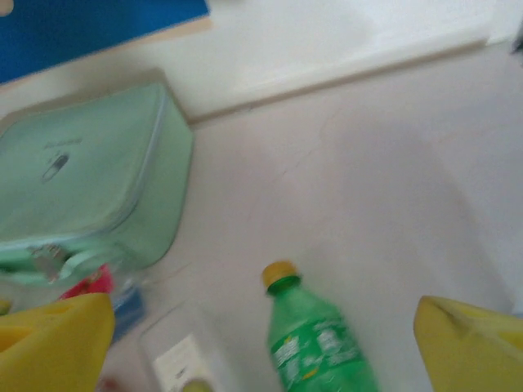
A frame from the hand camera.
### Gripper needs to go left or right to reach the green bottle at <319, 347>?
Right.

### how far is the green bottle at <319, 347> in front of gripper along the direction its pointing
7.1 centimetres.

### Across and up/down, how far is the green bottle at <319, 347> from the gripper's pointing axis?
Right: 3.6 centimetres, down: 10.7 centimetres.

